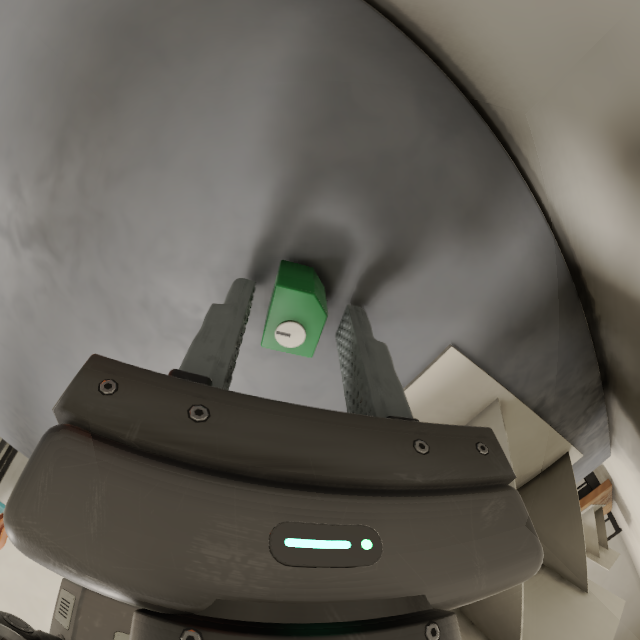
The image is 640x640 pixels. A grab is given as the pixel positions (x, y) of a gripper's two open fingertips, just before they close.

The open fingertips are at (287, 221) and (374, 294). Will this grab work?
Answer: No

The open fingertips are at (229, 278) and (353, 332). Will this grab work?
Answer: Yes

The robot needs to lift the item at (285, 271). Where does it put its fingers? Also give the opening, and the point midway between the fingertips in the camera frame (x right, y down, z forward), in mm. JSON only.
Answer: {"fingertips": [[250, 288], [341, 310]], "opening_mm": 49, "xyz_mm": [-12, -10, 156]}

